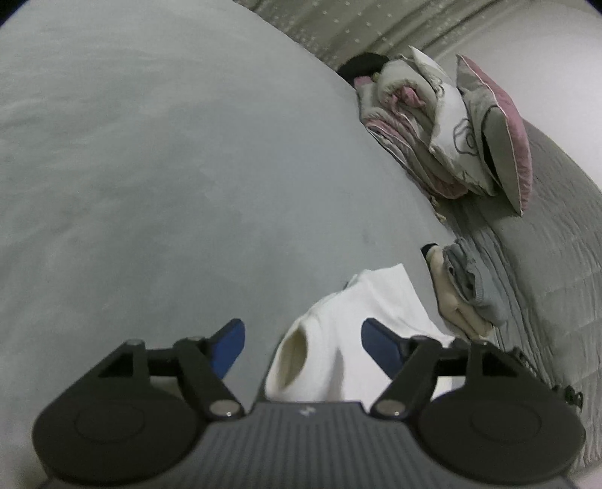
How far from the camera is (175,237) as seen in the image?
0.580 ft

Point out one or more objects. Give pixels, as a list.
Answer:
- white garment (344, 329)

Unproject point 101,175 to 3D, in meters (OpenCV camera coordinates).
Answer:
(-0.146, -0.060, 0.149)

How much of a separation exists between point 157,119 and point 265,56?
1.622 ft

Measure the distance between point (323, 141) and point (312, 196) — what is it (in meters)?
0.186

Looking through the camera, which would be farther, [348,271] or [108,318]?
[348,271]

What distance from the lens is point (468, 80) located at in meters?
0.804

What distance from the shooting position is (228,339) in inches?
4.73

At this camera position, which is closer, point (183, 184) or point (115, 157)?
point (115, 157)

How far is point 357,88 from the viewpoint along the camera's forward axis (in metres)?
1.165

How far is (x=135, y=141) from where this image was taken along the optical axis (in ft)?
0.599

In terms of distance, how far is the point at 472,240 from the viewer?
89.3 centimetres

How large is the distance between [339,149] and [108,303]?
0.486m

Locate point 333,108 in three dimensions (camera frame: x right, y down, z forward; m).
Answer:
(0.064, -0.403, 0.658)

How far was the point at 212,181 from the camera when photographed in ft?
0.744

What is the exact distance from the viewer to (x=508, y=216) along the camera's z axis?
81.1 centimetres

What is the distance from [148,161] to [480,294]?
1.663 feet

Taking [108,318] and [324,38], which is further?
[324,38]
